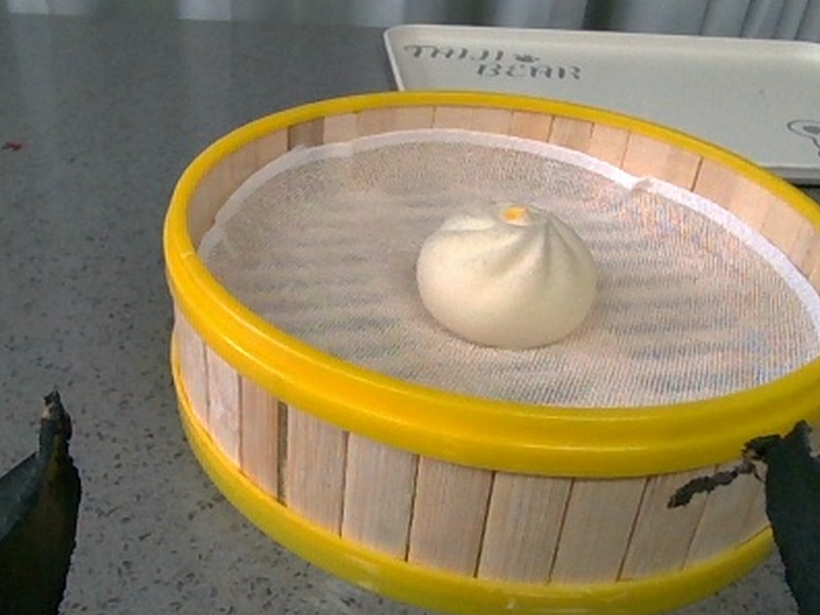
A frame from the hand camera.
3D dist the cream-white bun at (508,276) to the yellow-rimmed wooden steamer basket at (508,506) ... 3.4 inches.
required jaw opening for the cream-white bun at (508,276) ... 2.3 inches.
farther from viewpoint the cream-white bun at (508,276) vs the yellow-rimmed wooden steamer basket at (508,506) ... The cream-white bun.
